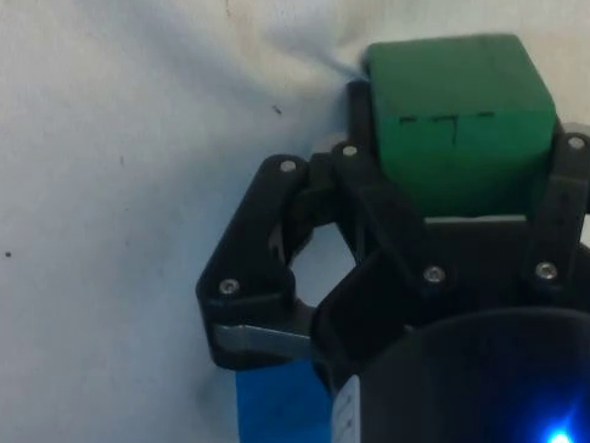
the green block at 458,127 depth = 196 mm.
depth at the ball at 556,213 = Not in the image.
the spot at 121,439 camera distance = 345 mm.
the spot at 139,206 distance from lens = 270 mm.
